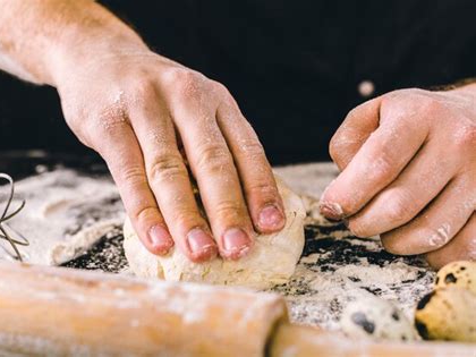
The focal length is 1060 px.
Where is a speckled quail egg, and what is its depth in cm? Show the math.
Pixel: (376, 321)
Opposite edges: (342, 313), (416, 333)
Apparent size = √((416 − 342)² + (333 − 313)²) = 77 px
True size ≈ 3.2 cm
Distance = focal length × true size / apparent size = 1060 × 3.2 / 77 = 44.1 cm
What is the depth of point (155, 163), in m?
0.526
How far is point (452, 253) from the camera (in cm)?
53.4
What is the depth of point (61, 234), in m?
0.620
